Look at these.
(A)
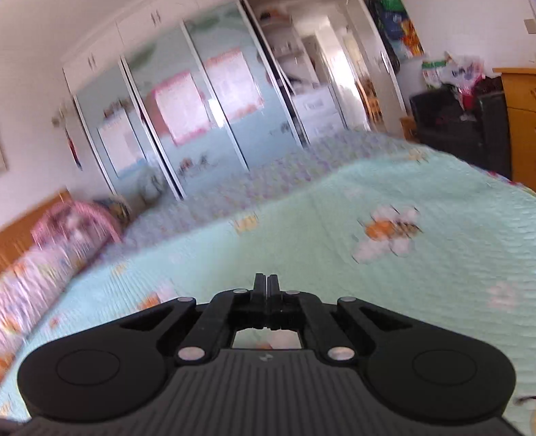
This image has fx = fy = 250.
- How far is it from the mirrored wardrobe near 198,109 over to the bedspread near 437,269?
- approximately 90.4 inches
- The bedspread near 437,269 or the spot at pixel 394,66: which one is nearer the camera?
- the bedspread near 437,269
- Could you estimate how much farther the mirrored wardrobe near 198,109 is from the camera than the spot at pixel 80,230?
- approximately 39.4 inches
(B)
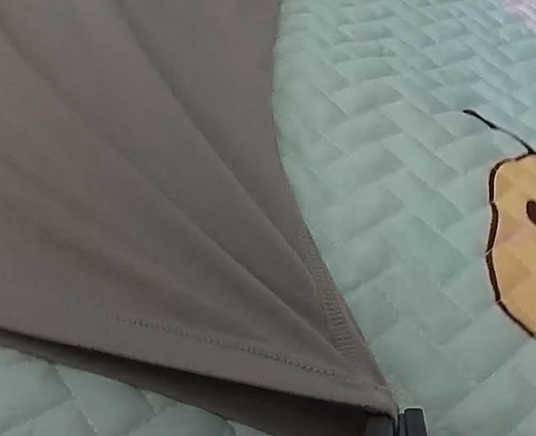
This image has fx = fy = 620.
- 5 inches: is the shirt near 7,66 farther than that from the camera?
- yep
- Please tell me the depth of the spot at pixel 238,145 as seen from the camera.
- approximately 8.2 inches
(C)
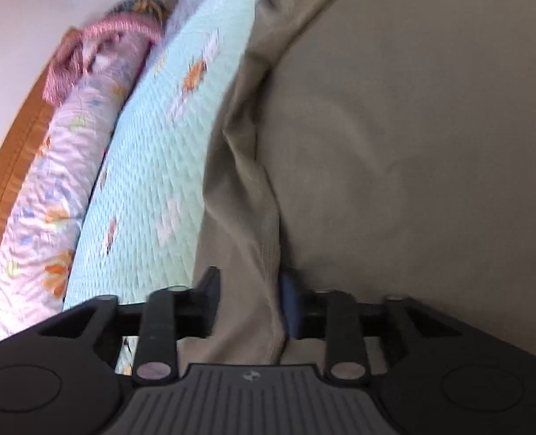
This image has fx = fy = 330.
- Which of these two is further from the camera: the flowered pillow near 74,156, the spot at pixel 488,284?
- the flowered pillow near 74,156
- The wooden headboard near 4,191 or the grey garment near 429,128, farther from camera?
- the wooden headboard
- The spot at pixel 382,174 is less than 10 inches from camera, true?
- yep
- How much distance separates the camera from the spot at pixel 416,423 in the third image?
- approximately 1.9 inches
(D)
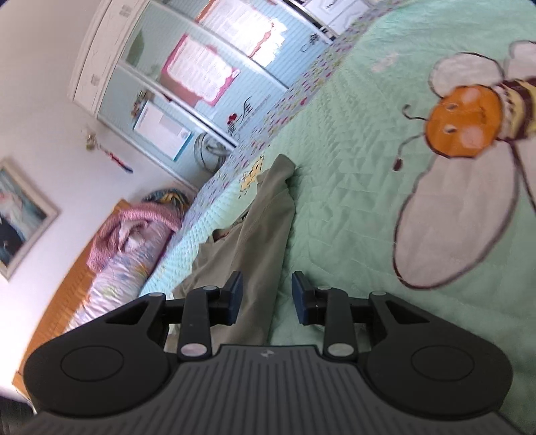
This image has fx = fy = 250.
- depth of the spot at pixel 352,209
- approximately 6.0 inches
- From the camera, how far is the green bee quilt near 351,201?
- approximately 6.3 inches
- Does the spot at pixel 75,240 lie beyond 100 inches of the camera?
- nope
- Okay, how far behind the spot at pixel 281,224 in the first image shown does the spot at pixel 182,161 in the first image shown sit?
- approximately 65.1 inches
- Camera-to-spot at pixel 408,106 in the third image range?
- approximately 5.5 inches
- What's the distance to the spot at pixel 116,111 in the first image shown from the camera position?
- approximately 81.5 inches
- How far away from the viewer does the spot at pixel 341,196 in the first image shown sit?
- approximately 26.0 inches
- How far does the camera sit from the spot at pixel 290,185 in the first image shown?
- approximately 37.1 inches
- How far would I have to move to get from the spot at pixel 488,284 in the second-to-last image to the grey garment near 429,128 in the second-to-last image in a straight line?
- approximately 2.8 inches
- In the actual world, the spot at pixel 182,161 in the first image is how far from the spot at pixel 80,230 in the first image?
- approximately 53.2 inches
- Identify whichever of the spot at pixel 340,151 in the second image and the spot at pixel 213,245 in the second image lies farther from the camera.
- the spot at pixel 340,151 in the second image
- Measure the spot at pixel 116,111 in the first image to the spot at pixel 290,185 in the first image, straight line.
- approximately 85.9 inches
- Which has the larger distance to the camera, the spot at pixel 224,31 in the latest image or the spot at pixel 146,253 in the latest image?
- the spot at pixel 224,31 in the latest image
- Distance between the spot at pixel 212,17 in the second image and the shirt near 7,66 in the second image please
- approximately 3.8 inches
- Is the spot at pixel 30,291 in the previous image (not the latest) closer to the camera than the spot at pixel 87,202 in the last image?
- yep
